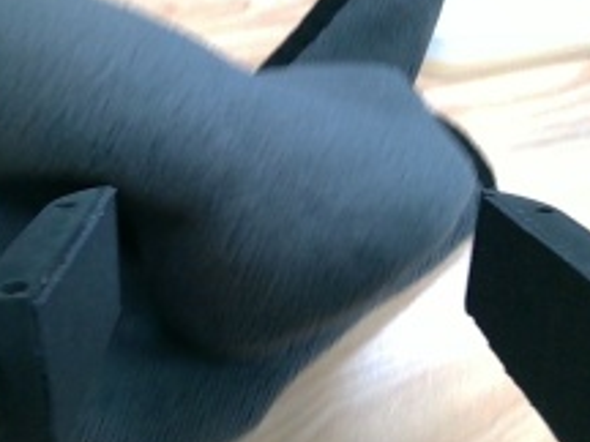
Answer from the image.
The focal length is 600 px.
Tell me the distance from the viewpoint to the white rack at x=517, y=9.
Roughly 13.9 inches
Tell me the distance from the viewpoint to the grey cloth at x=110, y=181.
Roughly 3.7 inches
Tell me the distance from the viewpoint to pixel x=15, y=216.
Roughly 4.1 inches
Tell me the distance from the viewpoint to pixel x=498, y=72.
Roughly 12.8 inches
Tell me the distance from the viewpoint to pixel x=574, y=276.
Roughly 3.1 inches
